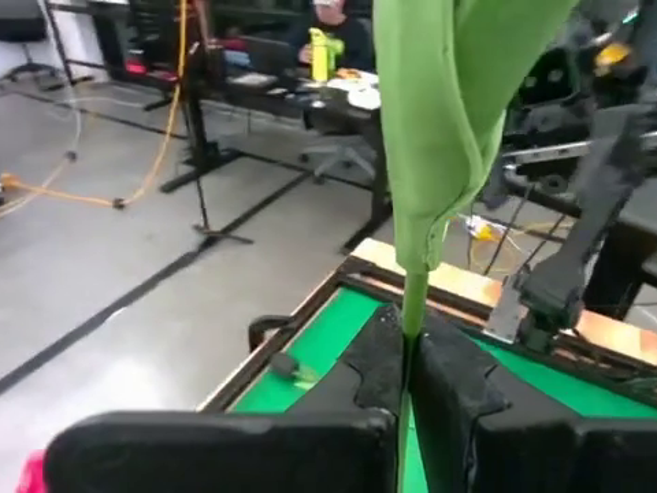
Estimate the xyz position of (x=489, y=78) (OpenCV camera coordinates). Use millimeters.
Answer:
(26, -28, 71)

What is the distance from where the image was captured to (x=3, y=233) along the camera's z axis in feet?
8.158

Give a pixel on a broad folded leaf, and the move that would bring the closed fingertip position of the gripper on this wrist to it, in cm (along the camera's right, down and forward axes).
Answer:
[448, 96], offset (0.3, -4.4, -3.8)

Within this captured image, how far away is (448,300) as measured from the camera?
80.5cm

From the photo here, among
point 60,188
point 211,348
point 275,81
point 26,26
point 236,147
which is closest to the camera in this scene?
point 211,348

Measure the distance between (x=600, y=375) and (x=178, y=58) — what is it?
89.31 inches

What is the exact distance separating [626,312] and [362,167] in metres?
2.446

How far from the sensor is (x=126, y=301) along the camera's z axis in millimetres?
2058

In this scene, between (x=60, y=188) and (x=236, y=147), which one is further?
(x=236, y=147)

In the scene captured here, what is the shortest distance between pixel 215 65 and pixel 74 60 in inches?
107.94

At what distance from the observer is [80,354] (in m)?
1.814

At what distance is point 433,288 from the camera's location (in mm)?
832

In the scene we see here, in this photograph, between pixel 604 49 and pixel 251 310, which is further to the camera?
pixel 251 310

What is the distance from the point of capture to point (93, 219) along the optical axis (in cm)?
260.9

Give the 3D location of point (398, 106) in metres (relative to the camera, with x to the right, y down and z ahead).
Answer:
(0.012, -0.024, 0.074)

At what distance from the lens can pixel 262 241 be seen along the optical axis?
2453 mm

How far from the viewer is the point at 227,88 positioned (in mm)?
2228

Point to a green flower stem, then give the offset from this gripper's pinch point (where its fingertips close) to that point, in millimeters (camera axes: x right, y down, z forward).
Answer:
[411, 293], offset (1, -10, -17)

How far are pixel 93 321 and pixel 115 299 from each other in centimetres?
14.5
